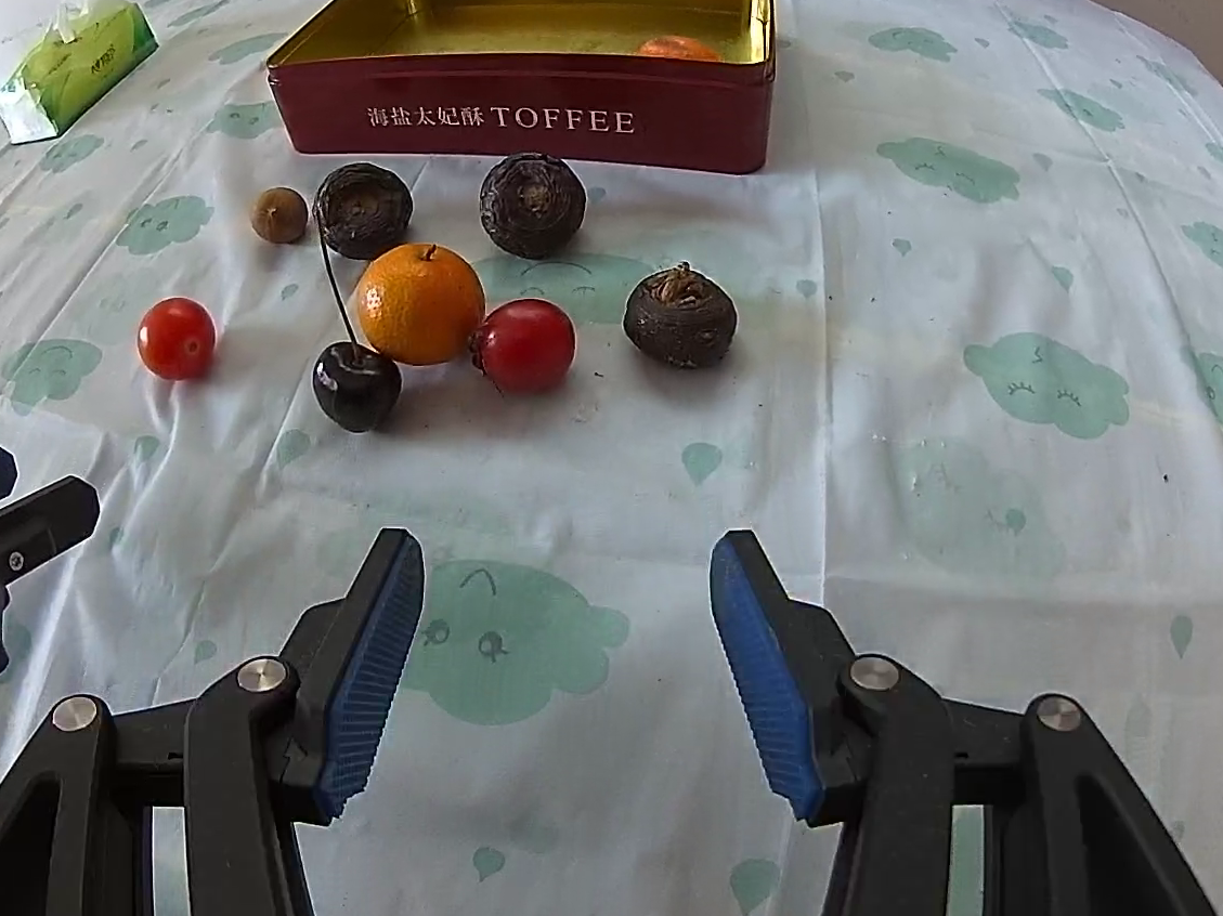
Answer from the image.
Toward the orange near (420,297), the green tissue pack must move in the image in this vertical direction: down.
Considering only the image's vertical axis, the way the green tissue pack lies from the dark wrinkled fruit near (679,316) is up.
compared to the green tissue pack, the orange near (420,297) is more to the right in this shot.
In the image, the dark wrinkled fruit near (679,316) is, relative to the orange near (420,297), on the right.
toward the orange near (420,297), the camera-relative depth direction for the green tissue pack: closer
Pushing the green tissue pack to the small red tomato near (523,345) moves it, in depth from the camera, closer
Pushing the dark wrinkled fruit near (679,316) to the green tissue pack moves it, in depth from the camera, farther
